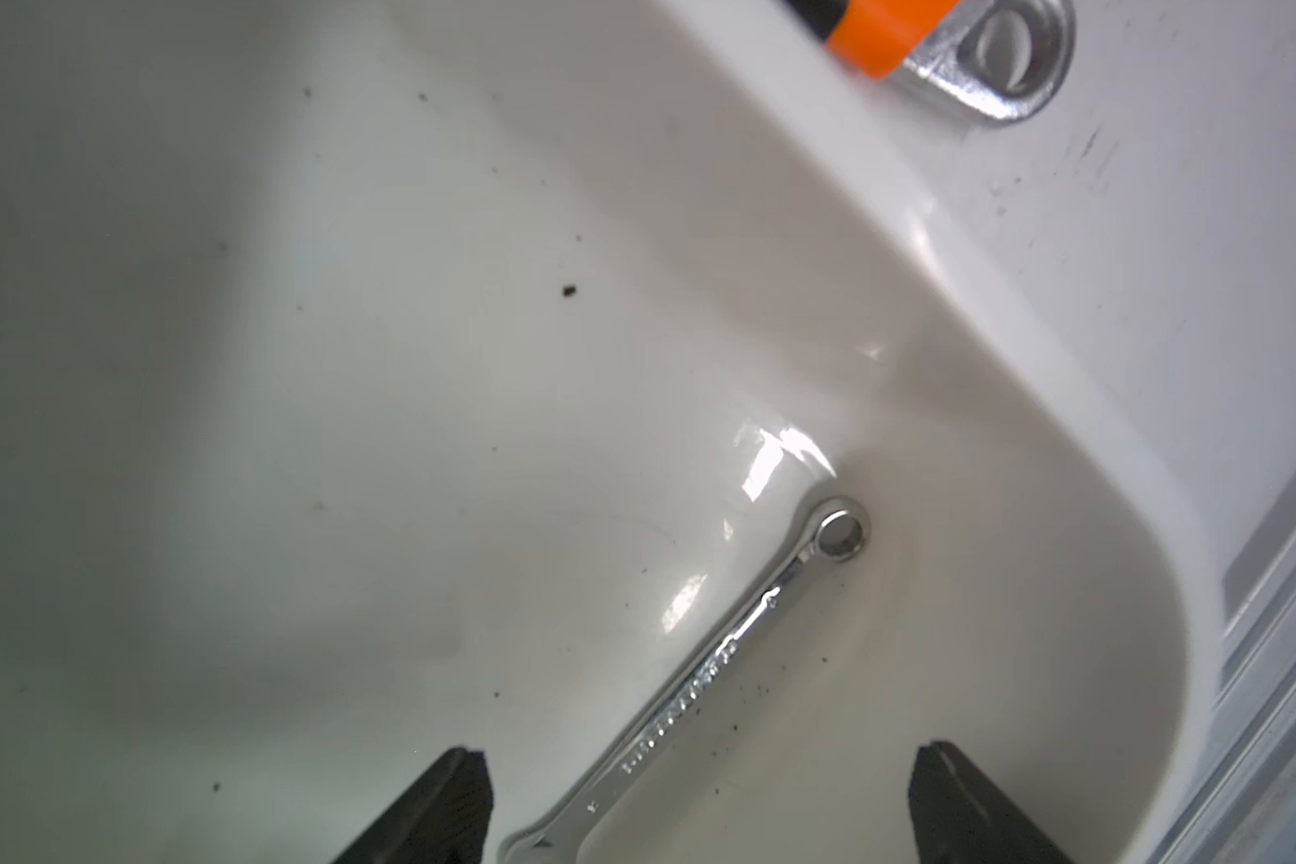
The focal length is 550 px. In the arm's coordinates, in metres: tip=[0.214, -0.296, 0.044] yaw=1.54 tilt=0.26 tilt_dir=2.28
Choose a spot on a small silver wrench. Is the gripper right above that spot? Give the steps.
Small silver wrench: at (708, 669)
Spot straight below the gripper: (679, 647)
Gap right in the image ≈ 0.007 m
Gap up in the image ≈ -0.007 m
Image right, in the arm's axes = (cos(yaw), sin(yaw)) = (cos(1.54), sin(1.54)) = (0.031, 1.000)
Image up, in the arm's axes = (-sin(yaw), cos(yaw)) = (-1.000, 0.031)
Move = gap right × image right + gap up × image up = 0.007 × (0.031, 1.000) + (-0.007) × (-1.000, 0.031) = (0.007, 0.007) m
Target = tip + move = (0.214, -0.296) + (0.007, 0.007) = (0.221, -0.289) m
Length of the move = √(0.007² + 0.007²) = 0.010 m
Lined up (within 0.02 m)? 0.010 < 0.02, so yes
